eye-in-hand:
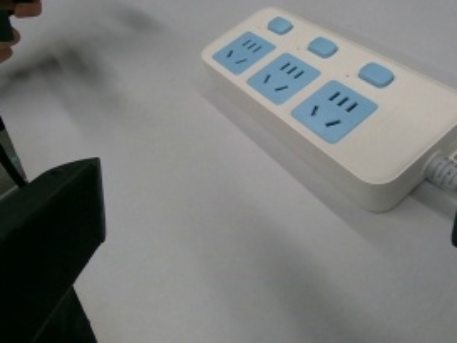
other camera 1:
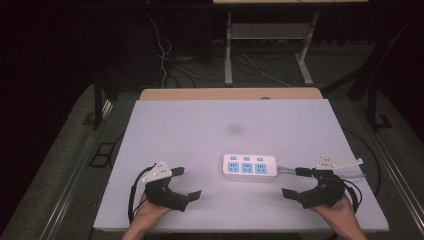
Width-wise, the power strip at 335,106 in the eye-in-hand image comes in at 73 mm.
